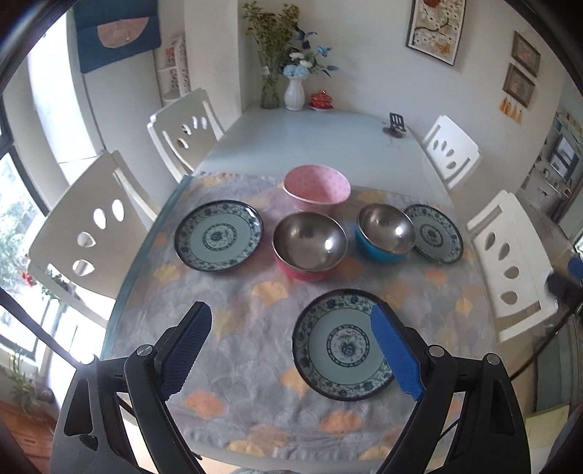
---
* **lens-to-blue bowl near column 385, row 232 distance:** 0.404 metres
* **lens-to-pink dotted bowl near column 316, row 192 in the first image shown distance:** 0.494 metres
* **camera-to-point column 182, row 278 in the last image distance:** 0.360 metres
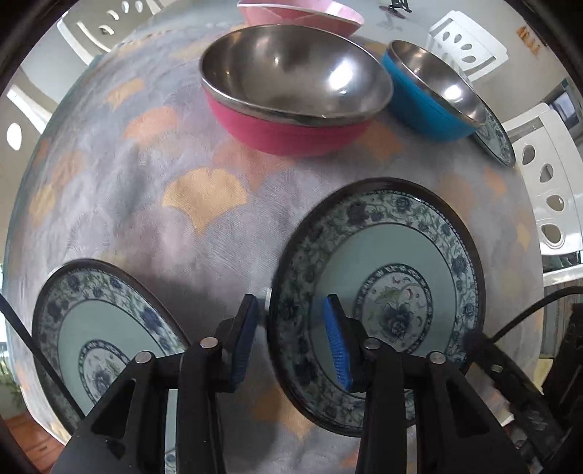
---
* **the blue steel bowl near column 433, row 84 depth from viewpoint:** 0.146 metres
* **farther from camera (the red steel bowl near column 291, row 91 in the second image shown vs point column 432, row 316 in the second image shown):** The red steel bowl near column 291, row 91 in the second image shown
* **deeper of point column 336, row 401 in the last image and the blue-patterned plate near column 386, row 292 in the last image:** The blue-patterned plate near column 386, row 292 in the last image
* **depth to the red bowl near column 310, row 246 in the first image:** 0.379 metres
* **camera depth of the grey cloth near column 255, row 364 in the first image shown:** 0.283 metres
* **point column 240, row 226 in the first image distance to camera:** 0.432 metres
